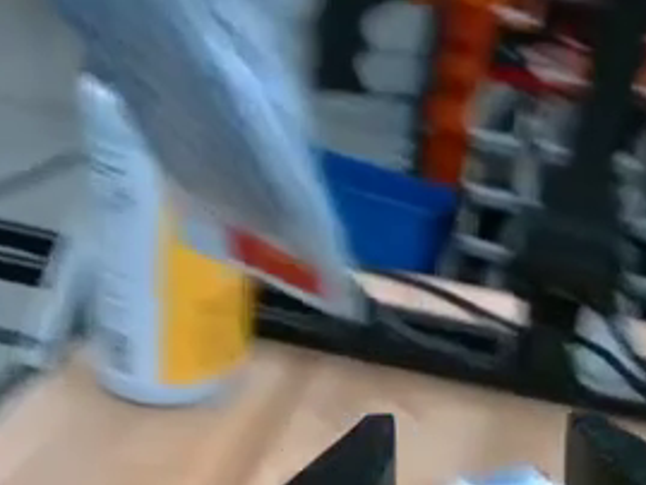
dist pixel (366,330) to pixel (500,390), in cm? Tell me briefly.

Looks like 11.9 centimetres.

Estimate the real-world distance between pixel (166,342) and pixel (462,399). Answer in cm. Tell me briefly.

Just about 22.7 centimetres.

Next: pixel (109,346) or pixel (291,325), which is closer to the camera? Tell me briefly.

Closer: pixel (109,346)

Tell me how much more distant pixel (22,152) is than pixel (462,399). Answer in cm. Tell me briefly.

Roughly 286.4 centimetres.

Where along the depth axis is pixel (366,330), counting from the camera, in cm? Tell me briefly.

Maybe 63.0 centimetres.

